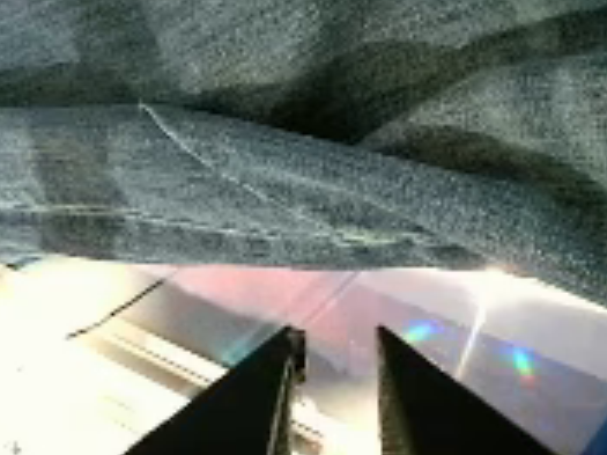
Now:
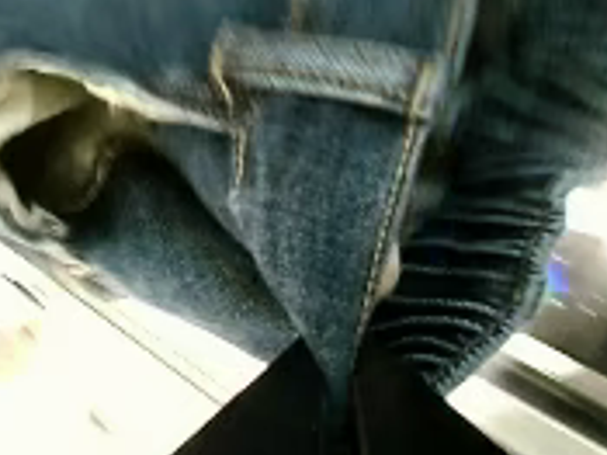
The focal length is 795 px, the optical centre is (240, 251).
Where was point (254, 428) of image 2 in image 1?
on the gripper
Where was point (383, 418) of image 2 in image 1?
on the gripper
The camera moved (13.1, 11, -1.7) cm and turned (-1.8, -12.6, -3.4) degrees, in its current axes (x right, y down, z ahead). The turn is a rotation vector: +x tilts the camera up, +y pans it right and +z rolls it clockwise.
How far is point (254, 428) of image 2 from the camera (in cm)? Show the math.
Same point in image 1: it moves with the camera, so can't triangulate
Estimated depth: about 11.8 cm
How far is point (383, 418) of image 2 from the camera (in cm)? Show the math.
Same point in image 1: it moves with the camera, so can't triangulate
Estimated depth: about 12.3 cm
